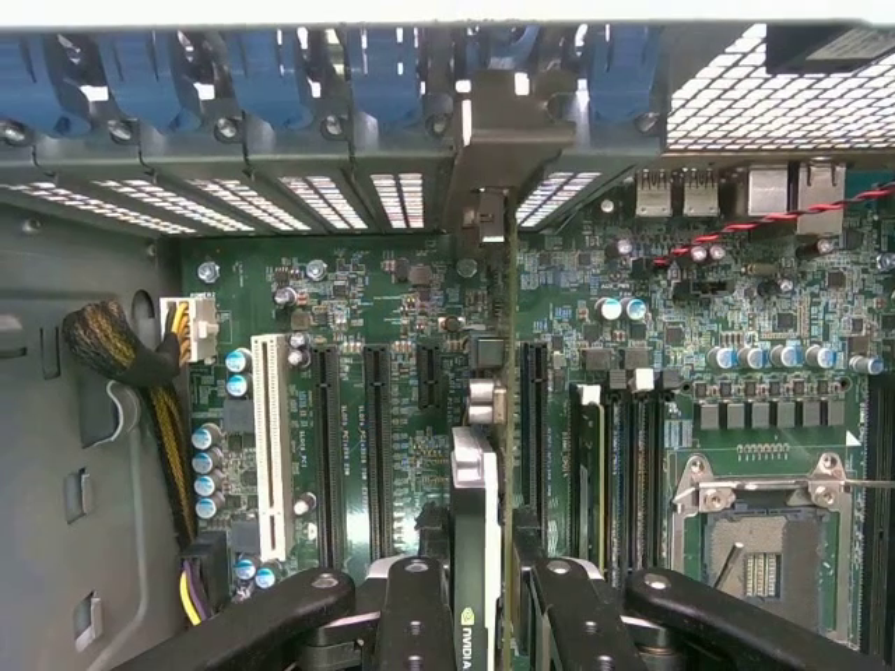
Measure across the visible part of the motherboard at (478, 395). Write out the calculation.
Real span ≈ 27.7 cm
Opposite edges: (190, 373), (866, 425)
Span in the image = √((866 − 190)² + (425 − 373)²) = 678 px
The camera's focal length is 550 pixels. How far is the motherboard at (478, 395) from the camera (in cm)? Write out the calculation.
Distance = focal length × real span ÷ span in the image = 550 × 27.7 ÷ 678 = 22.5 cm
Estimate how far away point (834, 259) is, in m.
0.222
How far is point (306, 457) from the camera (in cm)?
21.9
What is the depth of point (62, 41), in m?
0.094
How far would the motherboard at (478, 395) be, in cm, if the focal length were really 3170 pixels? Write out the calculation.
Distance = focal length × real span ÷ span in the image = 3170 × 27.7 ÷ 678 = 129.5 cm
